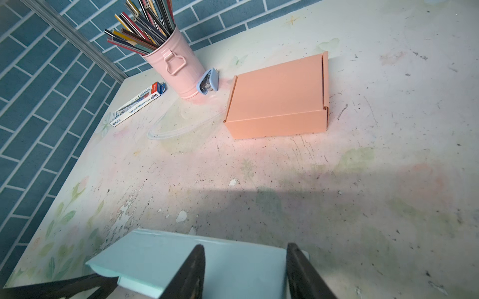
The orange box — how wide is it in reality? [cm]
15.0
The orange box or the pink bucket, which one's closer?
orange box
